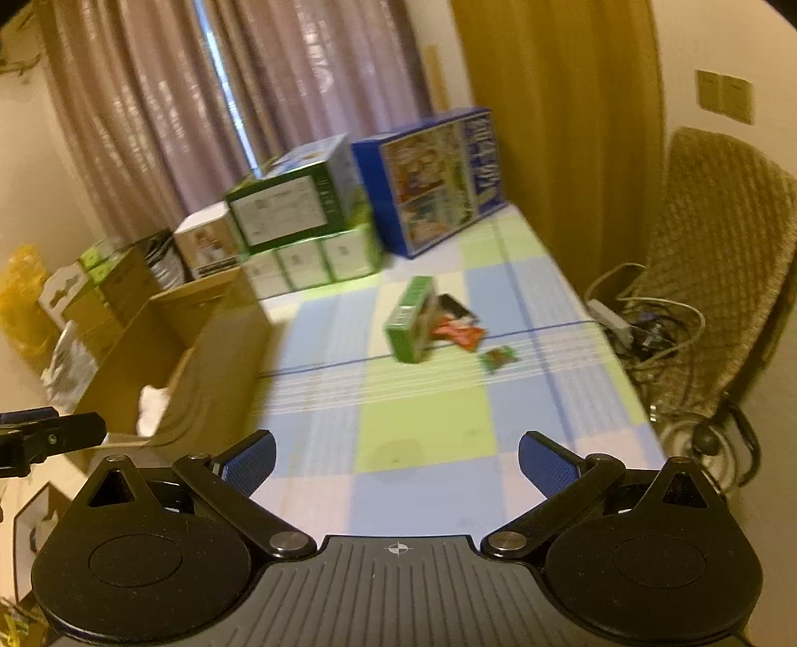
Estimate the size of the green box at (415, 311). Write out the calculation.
Real size ≈ 12.4 cm
Edge pixels: (397, 359), (429, 276)
Size in pixels = √((429 − 397)² + (359 − 276)²) = 89 px
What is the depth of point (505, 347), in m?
0.457
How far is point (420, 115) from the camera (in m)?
1.352
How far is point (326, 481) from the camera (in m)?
0.373
